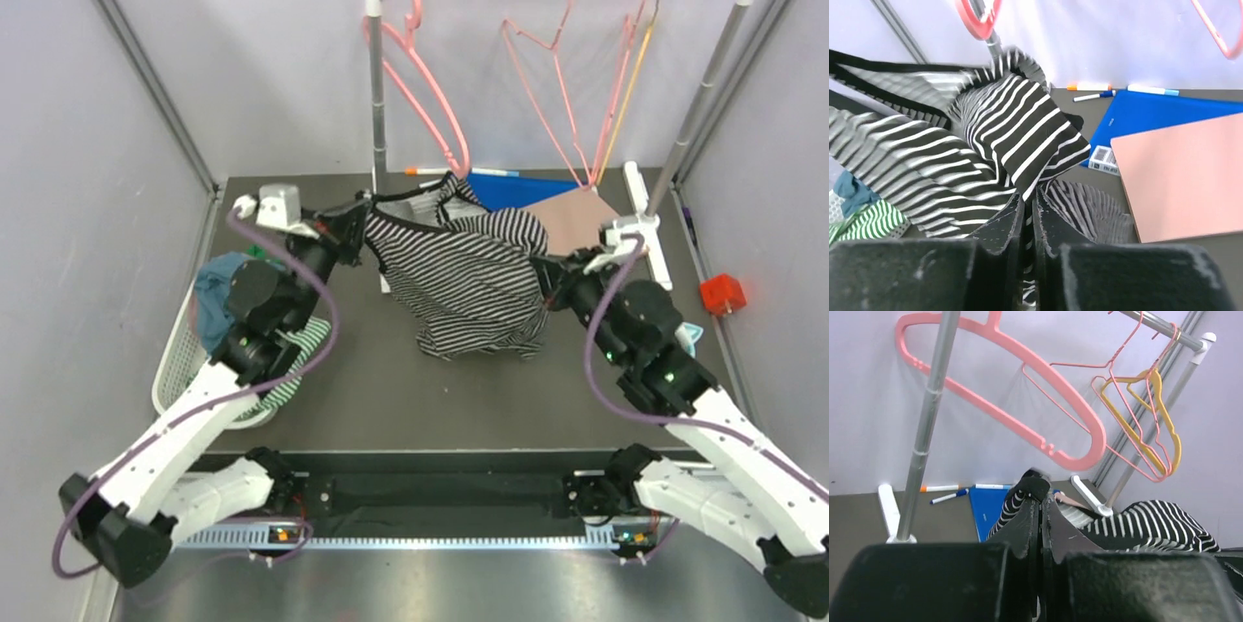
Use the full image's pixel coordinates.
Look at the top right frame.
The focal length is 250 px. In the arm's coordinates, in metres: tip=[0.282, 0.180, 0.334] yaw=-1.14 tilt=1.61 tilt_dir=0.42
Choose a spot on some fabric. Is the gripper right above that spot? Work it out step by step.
Fabric: pixel (1016, 139)
Where the gripper would land: (1029, 192)
Offset right in the image ≈ 0.001 m
Offset up in the image ≈ 0.019 m
Image right, in the arm's axes = (cos(yaw), sin(yaw)) = (cos(-1.14), sin(-1.14)) = (0.418, -0.909)
Image up, in the arm's axes = (-sin(yaw), cos(yaw)) = (0.909, 0.418)
Move = offset right * image right + offset up * image up = 0.001 * (0.418, -0.909) + 0.019 * (0.909, 0.418) = (0.018, 0.007) m
New position = tip + move = (0.282, 0.180) + (0.018, 0.007) = (0.300, 0.187) m
Length of the move = sqrt(0.018^2 + 0.007^2) = 0.019 m
Lined up (within 0.02 m)? 0.019 < 0.02, so yes
